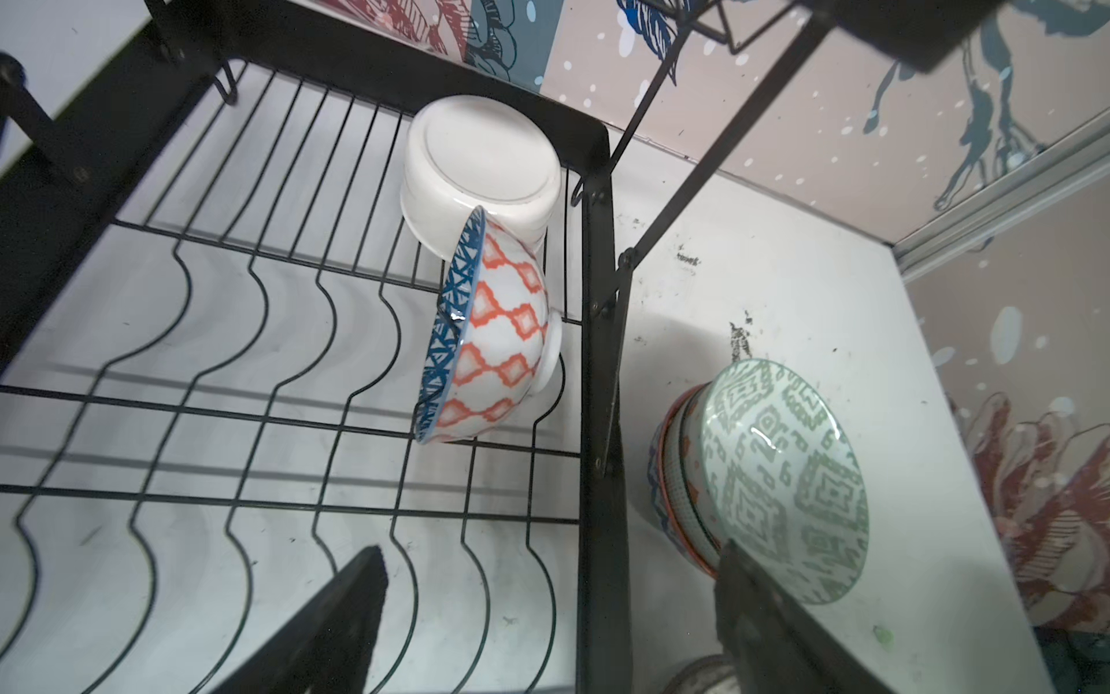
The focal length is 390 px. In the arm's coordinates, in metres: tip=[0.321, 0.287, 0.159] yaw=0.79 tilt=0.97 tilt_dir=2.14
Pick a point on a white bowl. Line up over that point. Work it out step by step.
White bowl: at (480, 155)
Where the gripper would land: (468, 559)
Offset right in the picture ≈ -0.022 m, ignoring height (the point only appears right of the landing spot because of the viewpoint)
Offset up in the picture ≈ 0.212 m
Picture right, in the arm's axes = (cos(yaw), sin(yaw)) = (cos(0.79), sin(0.79)) = (0.704, 0.710)
Picture up, in the arm's axes = (-sin(yaw), cos(yaw)) = (-0.710, 0.704)
Move = offset right × picture right + offset up × picture up = -0.022 × (0.704, 0.710) + 0.212 × (-0.710, 0.704) = (-0.166, 0.134) m
Target = tip + move = (0.321, 0.287) + (-0.166, 0.134) = (0.155, 0.421) m
Distance to move = √((-0.166)² + 0.134²) = 0.213 m
Lined up already (within 0.02 m)? 0.213 ≥ 0.02, so no
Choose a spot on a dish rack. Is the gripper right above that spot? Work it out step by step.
Dish rack: at (221, 280)
Where the gripper would land: (468, 559)
Offset right in the picture ≈ -0.158 m
Offset up in the picture ≈ 0.139 m
Picture right, in the arm's axes = (cos(yaw), sin(yaw)) = (cos(0.79), sin(0.79)) = (0.704, 0.710)
Picture up, in the arm's axes = (-sin(yaw), cos(yaw)) = (-0.710, 0.704)
Move = offset right × picture right + offset up × picture up = -0.158 × (0.704, 0.710) + 0.139 × (-0.710, 0.704) = (-0.210, -0.014) m
Target = tip + move = (0.321, 0.287) + (-0.210, -0.014) = (0.111, 0.273) m
Distance to move = √((-0.210)² + (-0.014)²) = 0.210 m
Lined up (within 0.02 m)? 0.210 ≥ 0.02, so no
